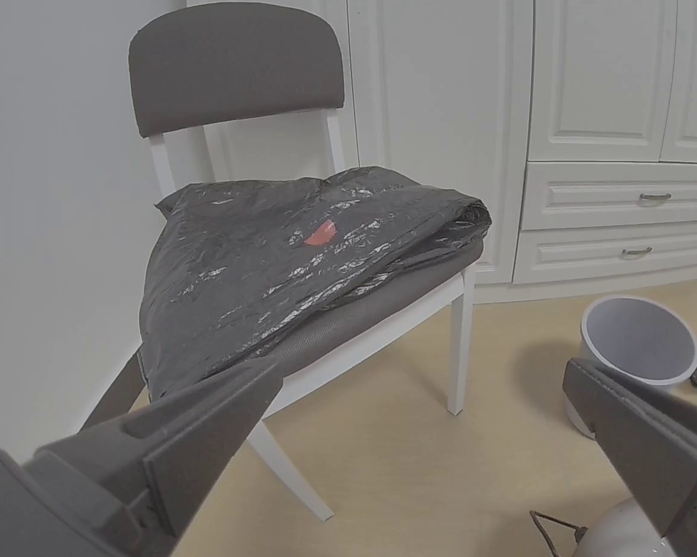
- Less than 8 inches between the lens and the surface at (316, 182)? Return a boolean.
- False
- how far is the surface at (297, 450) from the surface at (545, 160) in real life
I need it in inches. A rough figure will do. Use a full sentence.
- In the real scene, the surface at (545, 160) and the surface at (297, 450) are separated by 33 inches, point to point.
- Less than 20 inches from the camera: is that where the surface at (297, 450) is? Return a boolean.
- False
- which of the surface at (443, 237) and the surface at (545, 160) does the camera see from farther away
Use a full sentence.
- Ranking the surface at (443, 237) and the surface at (545, 160) by depth, the farther comes out as the surface at (545, 160).
